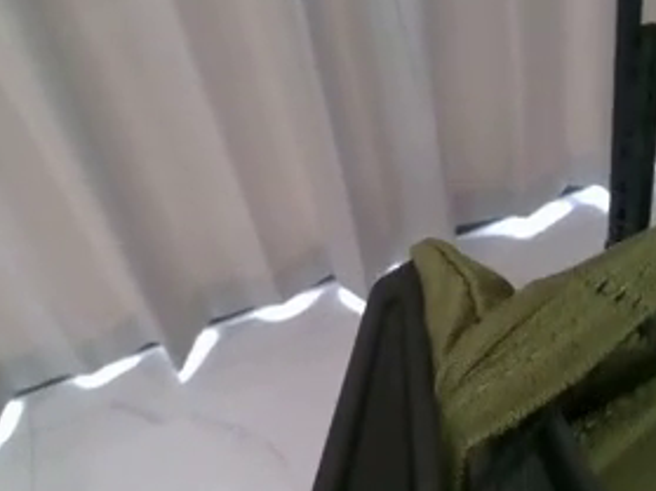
which one closer to camera, pixel (24,419) or pixel (106,120)?
A: pixel (24,419) B: pixel (106,120)
B
what depth is pixel (97,339) at
A: 0.70 m B: 0.32 m C: 3.25 m D: 1.50 m
D
How far does the camera sit from pixel (233,320)?
A: 3.37 m B: 1.58 m C: 15.34 m D: 7.19 m
B
Not the pixel distance, the real one: how far is pixel (97,339) from pixel (132,435)?
A: 0.37 m B: 0.22 m C: 0.62 m
B
What's the depth to pixel (121,102)?
A: 1.28 m B: 2.02 m
A
